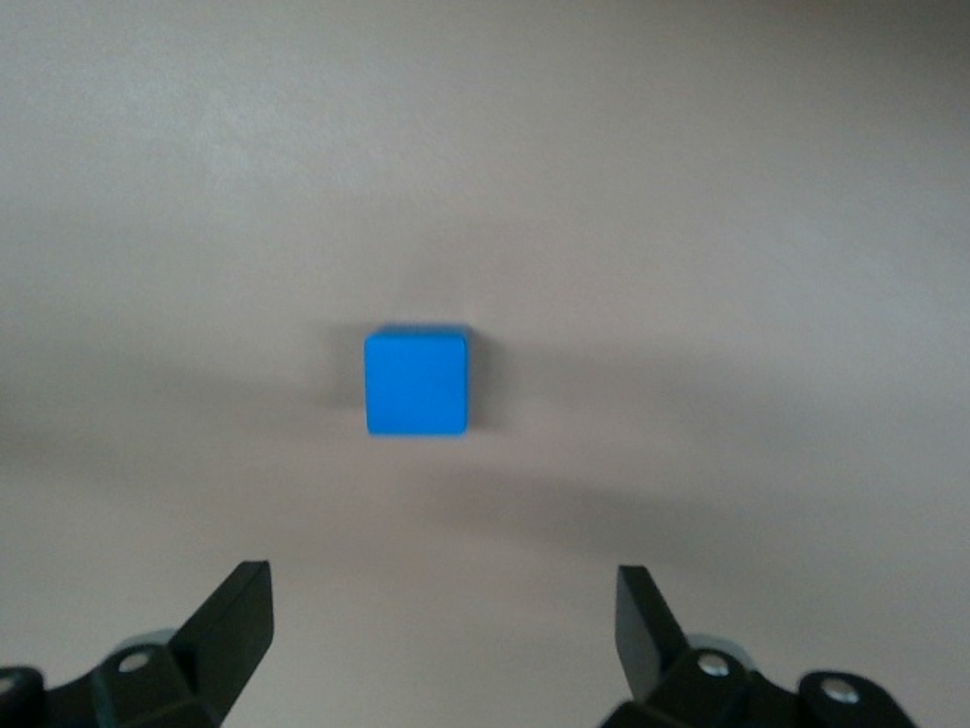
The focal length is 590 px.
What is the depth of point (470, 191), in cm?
31.4
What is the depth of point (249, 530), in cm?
35.3
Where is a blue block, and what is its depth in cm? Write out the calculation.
Position in the image: (416, 364)
Opposite edges: (366, 380), (467, 380)
Size in the image = 467 - 366 = 101 px
Physical size ≈ 4.9 cm
Distance from the camera = focal length × physical size / size in the image = 590 × 4.9 / 101 = 28.6 cm
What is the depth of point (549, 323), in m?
0.329
